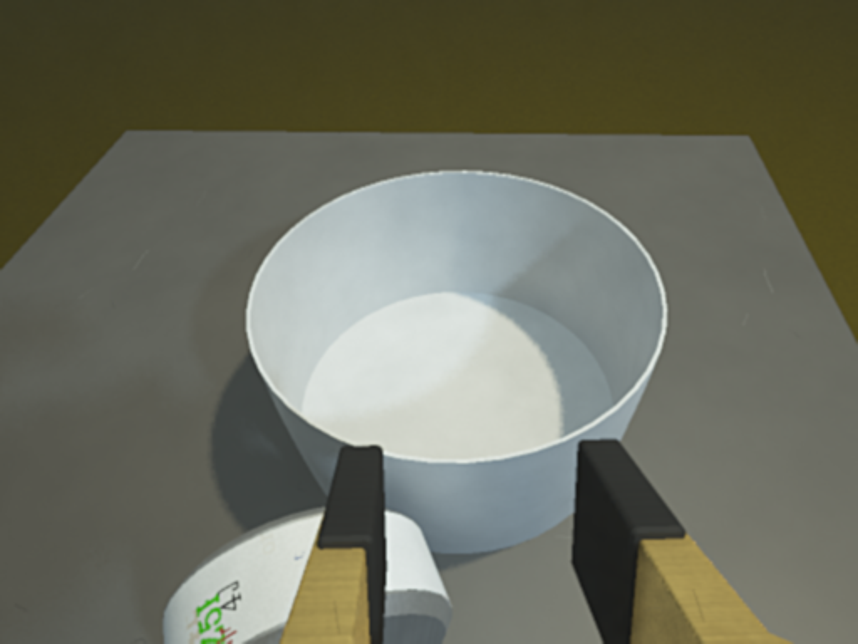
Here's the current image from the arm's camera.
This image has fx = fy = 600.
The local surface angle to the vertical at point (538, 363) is 90°.
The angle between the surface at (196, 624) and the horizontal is 37°.
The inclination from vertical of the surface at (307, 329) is 5°.
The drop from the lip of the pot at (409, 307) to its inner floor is 0.077 meters.
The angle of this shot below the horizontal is 46°.
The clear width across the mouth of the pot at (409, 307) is 0.163 meters.
